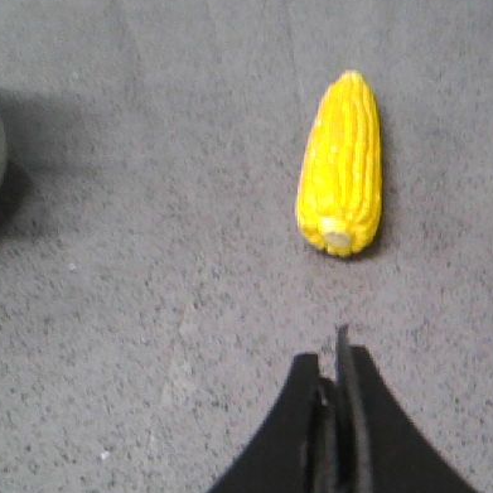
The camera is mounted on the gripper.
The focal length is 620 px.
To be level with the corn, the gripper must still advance 261 millimeters.
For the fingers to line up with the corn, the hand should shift 7 millimeters to the right.
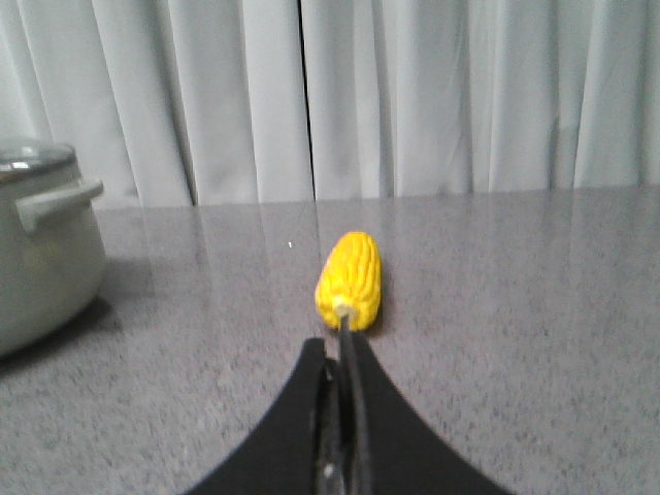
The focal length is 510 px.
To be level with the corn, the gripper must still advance 255 millimeters.
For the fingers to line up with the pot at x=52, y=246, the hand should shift 219 millimeters to the left.
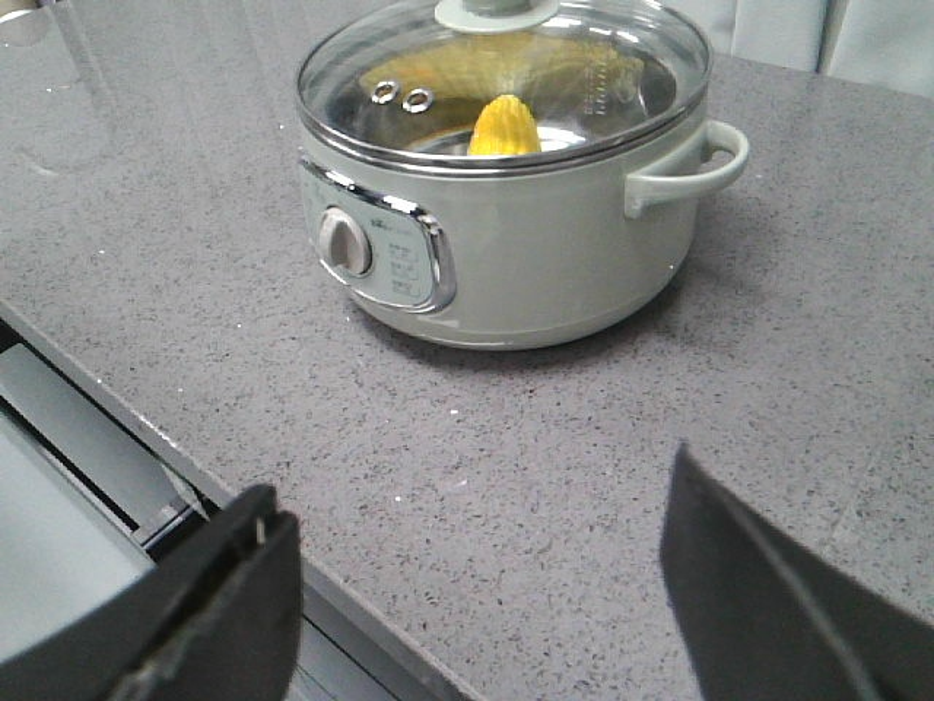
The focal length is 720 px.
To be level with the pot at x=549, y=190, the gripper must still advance 248 millimeters.
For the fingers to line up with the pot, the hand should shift 37 millimeters to the right.
